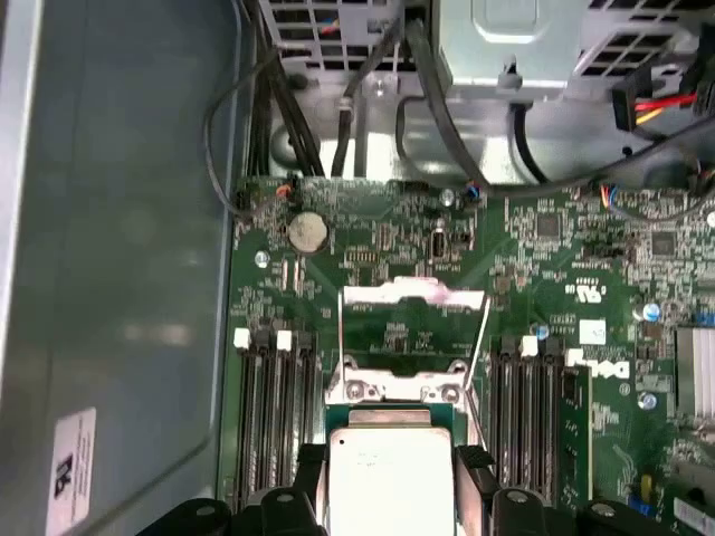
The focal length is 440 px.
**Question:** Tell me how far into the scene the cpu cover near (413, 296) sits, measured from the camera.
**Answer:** About 23 cm from the camera.

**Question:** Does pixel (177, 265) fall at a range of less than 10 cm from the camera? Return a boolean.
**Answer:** false

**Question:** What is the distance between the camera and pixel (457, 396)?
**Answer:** 21 cm, roughly.

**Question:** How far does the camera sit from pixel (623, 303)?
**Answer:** It's 22 cm away.

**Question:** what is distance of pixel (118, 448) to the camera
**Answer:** Roughly 14 cm.

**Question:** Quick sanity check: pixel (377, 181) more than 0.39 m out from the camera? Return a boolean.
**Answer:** false

